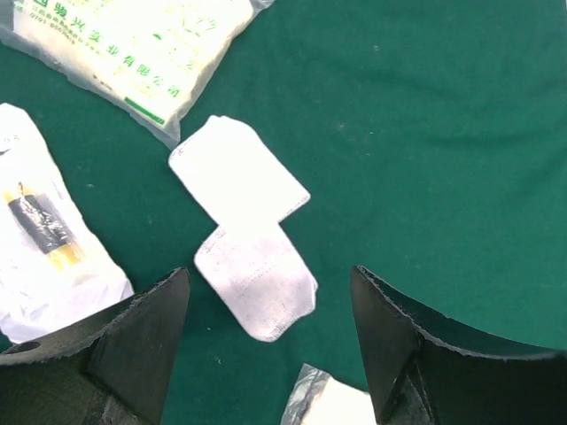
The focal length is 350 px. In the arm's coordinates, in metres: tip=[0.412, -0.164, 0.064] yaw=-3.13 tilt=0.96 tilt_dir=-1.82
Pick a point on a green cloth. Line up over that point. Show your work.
Green cloth: pixel (414, 112)
Going straight down, the gripper lands at: (246, 265)
Error right in the image ≈ 0.120 m
Error up in the image ≈ 0.104 m
Image right, in the arm's axes = (cos(yaw), sin(yaw)) = (cos(-3.13), sin(-3.13)) = (-1.000, -0.012)
Image up, in the arm's axes = (-sin(yaw), cos(yaw)) = (0.012, -1.000)
Move = error right · image right + error up · image up = 0.120 · (-1.000, -0.012) + 0.104 · (0.012, -1.000) = (-0.119, -0.105) m
Goal = tip + move = (0.412, -0.164) + (-0.119, -0.105) = (0.293, -0.269) m
Distance to move = √((-0.119)² + (-0.105)²) = 0.159 m
Lined up before the move (within 0.02 m)? 0.159 ≥ 0.02, so no
